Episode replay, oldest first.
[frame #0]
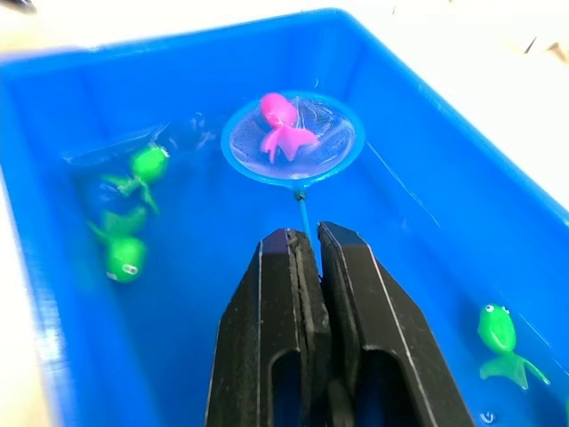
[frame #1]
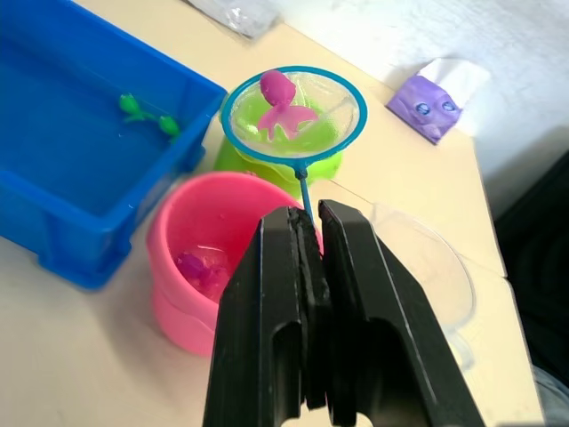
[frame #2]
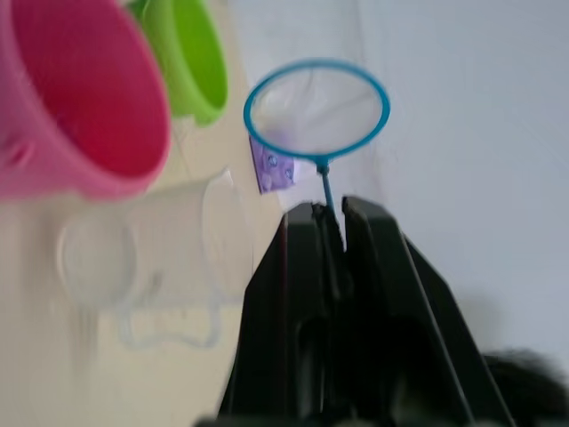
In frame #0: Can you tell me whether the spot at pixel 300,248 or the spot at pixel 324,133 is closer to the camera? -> the spot at pixel 300,248
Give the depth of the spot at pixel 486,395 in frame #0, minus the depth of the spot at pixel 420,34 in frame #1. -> -0.518 m
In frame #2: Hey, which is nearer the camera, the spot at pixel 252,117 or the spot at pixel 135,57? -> the spot at pixel 252,117
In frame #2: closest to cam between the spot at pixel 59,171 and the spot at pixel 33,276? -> the spot at pixel 59,171
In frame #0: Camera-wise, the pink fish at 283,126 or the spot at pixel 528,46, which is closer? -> the pink fish at 283,126
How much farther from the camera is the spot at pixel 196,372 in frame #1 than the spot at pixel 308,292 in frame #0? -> 0.180 m
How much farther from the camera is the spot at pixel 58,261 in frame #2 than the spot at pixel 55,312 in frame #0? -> 0.124 m
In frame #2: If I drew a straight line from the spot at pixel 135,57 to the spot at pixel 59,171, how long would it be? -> ~0.091 m
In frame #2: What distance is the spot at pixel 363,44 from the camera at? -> ~0.668 m
